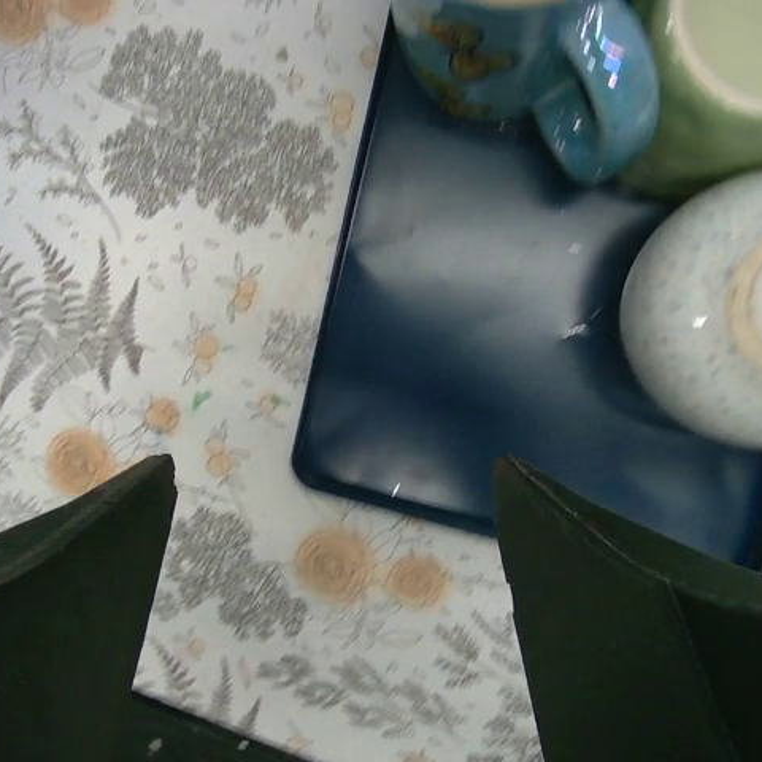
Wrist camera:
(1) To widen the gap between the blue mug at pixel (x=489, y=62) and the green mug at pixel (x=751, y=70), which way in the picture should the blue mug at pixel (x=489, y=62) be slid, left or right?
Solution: Left
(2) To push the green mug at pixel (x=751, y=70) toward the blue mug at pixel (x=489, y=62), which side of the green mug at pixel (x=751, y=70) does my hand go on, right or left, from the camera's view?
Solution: Right
